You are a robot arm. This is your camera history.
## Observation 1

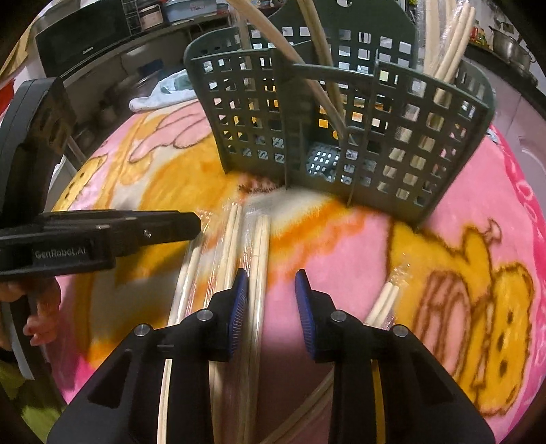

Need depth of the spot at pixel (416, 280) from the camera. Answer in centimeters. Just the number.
11.0
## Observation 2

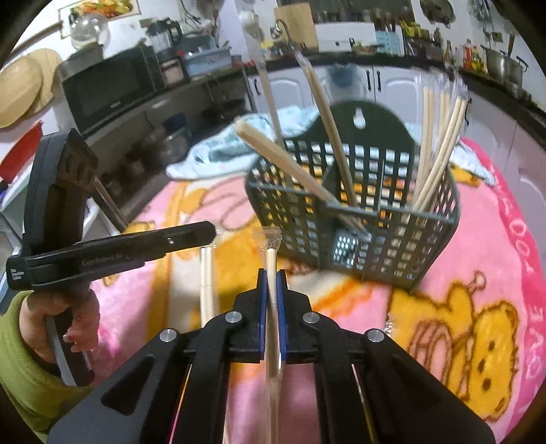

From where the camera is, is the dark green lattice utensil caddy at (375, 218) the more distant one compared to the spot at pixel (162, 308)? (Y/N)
N
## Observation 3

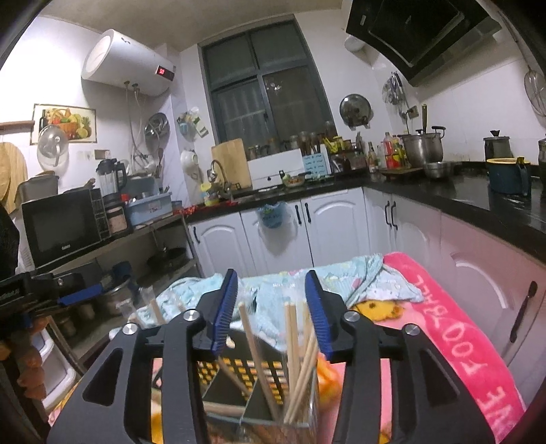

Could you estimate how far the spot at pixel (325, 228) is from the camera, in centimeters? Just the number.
132.1
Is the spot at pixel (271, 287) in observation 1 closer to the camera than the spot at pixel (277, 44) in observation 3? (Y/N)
Y
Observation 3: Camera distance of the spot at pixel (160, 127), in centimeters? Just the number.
146.7
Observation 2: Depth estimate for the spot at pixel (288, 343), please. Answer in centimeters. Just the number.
6.9
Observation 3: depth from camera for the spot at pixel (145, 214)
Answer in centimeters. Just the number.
114.4
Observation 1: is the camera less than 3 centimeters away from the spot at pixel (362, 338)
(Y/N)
N
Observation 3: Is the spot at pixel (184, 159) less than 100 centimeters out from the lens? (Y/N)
N
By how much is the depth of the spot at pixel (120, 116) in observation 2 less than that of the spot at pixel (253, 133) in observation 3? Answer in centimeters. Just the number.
135.1
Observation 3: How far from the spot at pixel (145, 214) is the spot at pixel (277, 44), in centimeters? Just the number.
209.6
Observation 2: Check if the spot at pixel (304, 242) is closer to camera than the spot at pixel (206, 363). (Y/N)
N
